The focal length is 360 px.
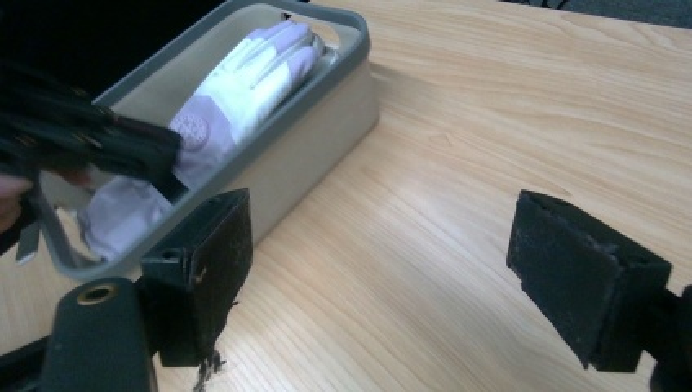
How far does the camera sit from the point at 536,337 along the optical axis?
0.20m

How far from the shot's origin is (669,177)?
227 millimetres

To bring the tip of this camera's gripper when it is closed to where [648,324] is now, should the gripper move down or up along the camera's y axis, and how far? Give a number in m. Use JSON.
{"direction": "down", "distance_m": 0.017}

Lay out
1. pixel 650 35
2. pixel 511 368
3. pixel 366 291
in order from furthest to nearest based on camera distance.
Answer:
1. pixel 650 35
2. pixel 366 291
3. pixel 511 368

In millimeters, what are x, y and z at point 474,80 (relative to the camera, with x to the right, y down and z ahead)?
(118, -105, 323)

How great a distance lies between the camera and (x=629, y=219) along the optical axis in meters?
0.22

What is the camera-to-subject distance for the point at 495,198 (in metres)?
0.25

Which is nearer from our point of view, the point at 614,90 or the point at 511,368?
the point at 511,368

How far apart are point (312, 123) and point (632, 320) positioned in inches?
8.65

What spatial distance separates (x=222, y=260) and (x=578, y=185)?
249 mm

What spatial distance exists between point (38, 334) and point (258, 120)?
0.26 m

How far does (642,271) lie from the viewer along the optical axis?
0.06 m

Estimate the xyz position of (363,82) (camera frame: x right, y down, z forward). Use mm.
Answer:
(14, -89, 278)

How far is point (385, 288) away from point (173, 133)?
0.559ft

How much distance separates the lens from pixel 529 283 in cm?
9.0

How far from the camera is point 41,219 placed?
249mm

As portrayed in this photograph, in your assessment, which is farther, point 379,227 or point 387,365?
point 379,227

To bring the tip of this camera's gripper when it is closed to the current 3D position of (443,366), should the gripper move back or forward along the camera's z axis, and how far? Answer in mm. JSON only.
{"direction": "forward", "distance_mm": 92}

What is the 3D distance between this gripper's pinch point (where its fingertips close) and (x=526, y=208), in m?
0.04

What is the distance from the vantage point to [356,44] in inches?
9.94

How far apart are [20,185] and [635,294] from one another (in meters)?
0.31

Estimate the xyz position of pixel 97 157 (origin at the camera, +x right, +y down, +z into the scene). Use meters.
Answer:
(-0.136, -0.021, 0.193)

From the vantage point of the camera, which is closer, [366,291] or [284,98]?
[366,291]

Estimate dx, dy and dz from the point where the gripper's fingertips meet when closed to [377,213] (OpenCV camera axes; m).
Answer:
(0.016, 0.007, 0.161)

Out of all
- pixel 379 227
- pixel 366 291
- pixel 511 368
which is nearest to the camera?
pixel 511 368

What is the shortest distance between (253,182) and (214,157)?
0.147 ft

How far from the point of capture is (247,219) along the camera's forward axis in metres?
0.10
